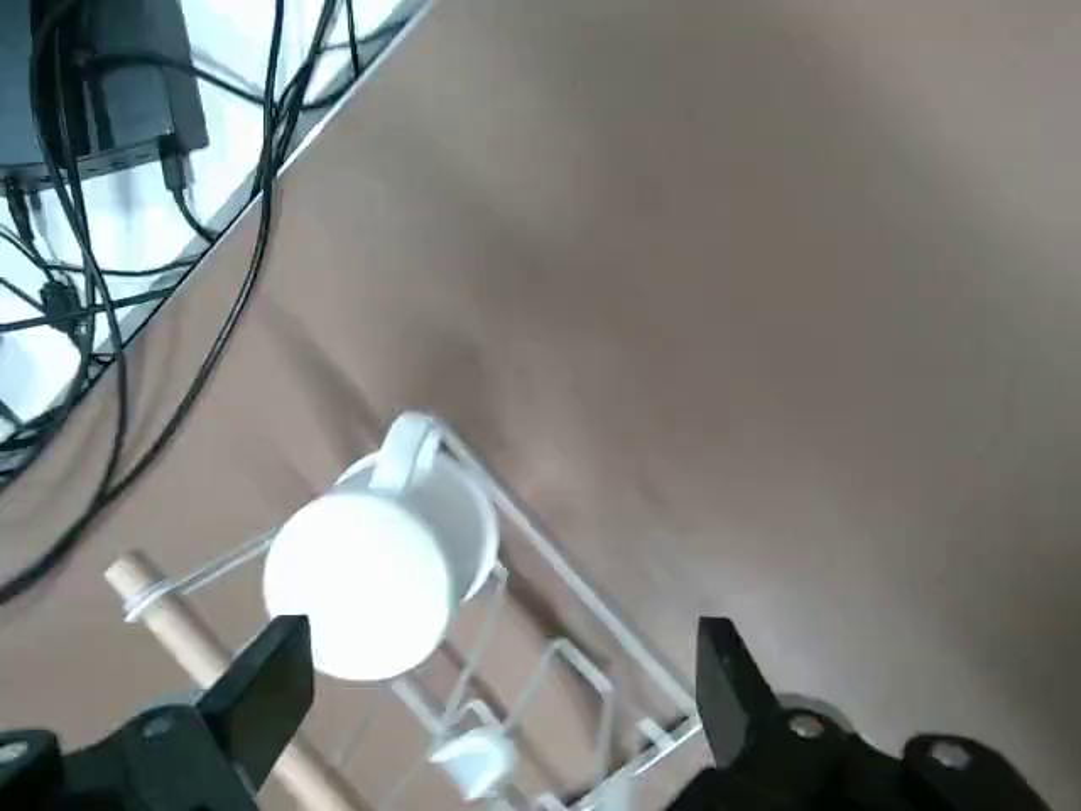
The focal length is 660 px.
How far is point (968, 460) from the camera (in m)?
0.331
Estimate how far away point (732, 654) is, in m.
0.119
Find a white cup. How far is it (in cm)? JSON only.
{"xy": [380, 558], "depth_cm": 21.8}
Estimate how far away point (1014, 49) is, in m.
0.307
